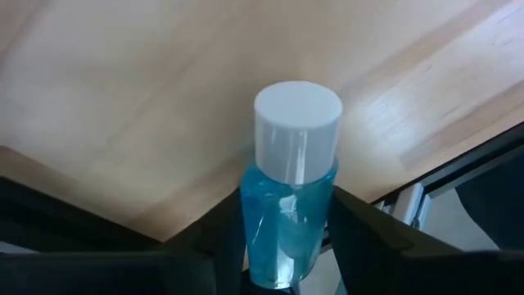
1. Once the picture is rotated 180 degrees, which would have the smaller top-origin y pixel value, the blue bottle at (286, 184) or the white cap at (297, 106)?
the blue bottle
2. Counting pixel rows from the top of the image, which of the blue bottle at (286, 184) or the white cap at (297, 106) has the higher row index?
the blue bottle
